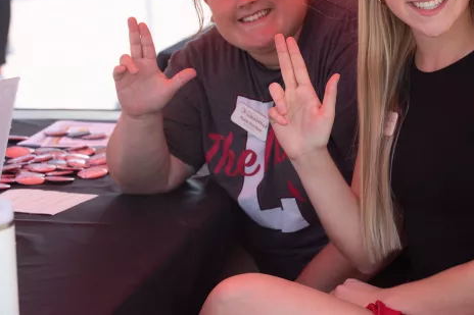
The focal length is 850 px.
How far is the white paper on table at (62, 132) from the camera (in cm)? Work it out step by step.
Opposite edges: (20, 142), (107, 144)
Physical size ≈ 23.5 cm
Apparent size = sqrt((107 - 20)^2 + (144 - 142)^2) = 87 px
Distance from the camera = focal length * physical size / apparent size = 850 * 23.5 / 87 = 229.6 cm
